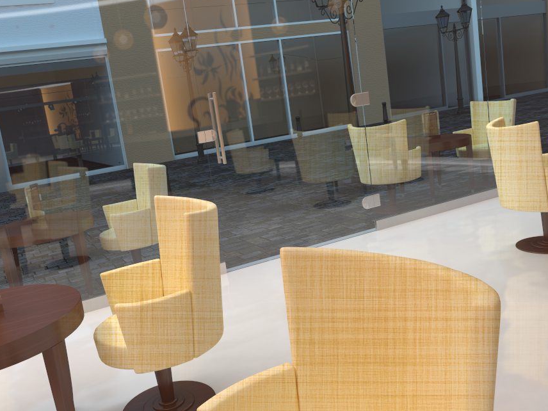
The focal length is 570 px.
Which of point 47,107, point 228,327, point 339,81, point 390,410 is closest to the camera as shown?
point 390,410

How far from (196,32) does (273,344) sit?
2619 millimetres

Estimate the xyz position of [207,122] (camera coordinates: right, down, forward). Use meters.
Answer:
(-0.56, -0.69, 4.73)

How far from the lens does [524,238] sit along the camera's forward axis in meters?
4.80

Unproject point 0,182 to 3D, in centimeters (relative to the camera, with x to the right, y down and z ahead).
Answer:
(-198, -17, 404)

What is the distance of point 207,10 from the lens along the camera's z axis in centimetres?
463

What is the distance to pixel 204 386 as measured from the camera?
3001 mm

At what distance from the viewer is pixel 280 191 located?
16.8 ft

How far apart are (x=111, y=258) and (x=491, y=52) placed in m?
4.50

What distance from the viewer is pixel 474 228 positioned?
5.28m

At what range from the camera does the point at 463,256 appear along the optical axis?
4.56 metres

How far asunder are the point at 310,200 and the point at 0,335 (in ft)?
11.2

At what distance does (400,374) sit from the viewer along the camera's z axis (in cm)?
156

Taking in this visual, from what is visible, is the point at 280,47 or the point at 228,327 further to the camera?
the point at 280,47

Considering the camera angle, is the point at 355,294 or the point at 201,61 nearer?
the point at 355,294

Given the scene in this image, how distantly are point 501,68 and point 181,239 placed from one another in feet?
15.4

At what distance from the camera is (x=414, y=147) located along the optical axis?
5.79 meters

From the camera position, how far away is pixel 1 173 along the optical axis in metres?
4.04

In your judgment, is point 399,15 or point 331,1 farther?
point 399,15

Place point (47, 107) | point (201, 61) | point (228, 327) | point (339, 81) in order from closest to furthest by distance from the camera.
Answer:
point (228, 327), point (47, 107), point (201, 61), point (339, 81)

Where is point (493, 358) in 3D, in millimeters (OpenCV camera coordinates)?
(418, 292, 1102)

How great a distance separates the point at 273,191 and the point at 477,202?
8.24ft

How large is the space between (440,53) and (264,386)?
4.98 metres
